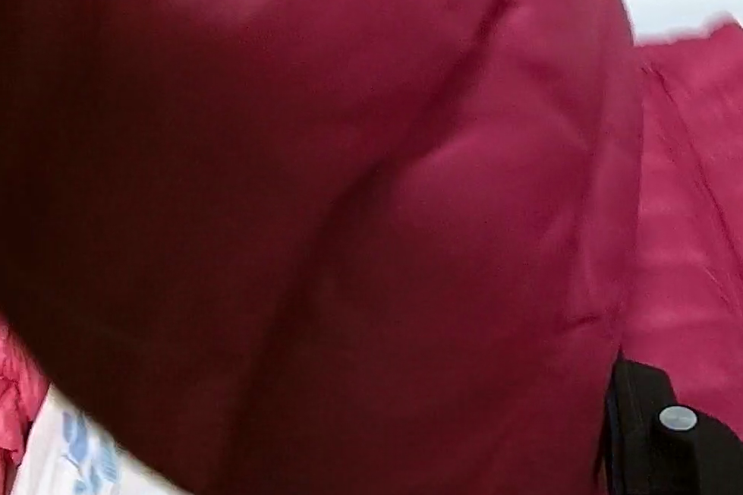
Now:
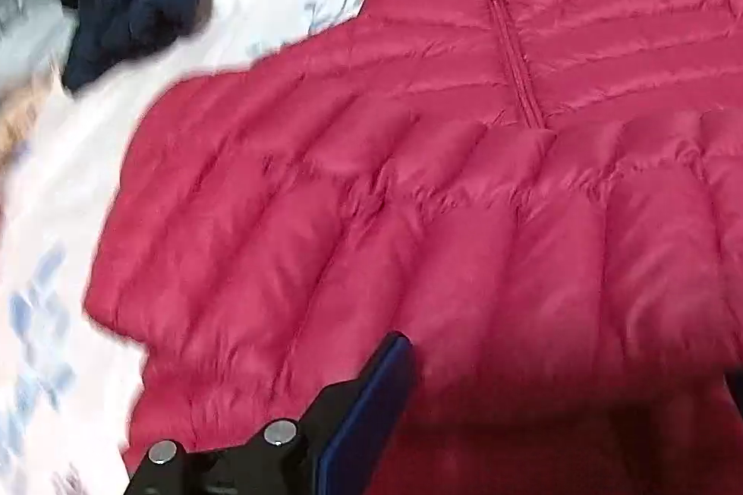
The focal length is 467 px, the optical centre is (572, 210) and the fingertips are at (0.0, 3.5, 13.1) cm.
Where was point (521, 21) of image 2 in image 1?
[681, 102]
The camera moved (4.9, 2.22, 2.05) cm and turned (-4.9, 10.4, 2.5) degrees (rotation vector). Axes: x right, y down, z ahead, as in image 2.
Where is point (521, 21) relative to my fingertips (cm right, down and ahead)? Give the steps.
Same point in image 1: (681, 102)
Lens distortion: too large to triangulate
Depth by eye ≈ 29.6 cm
Right of the camera ≈ -3.5 cm
Down from the camera ≈ -12.8 cm
From the fingertips = (right, down, depth) − fingertips = (-3.5, -12.8, 29.6) − (0.0, 3.5, 13.1) = (-3.5, -16.3, 16.5) cm
Between the fingers? no
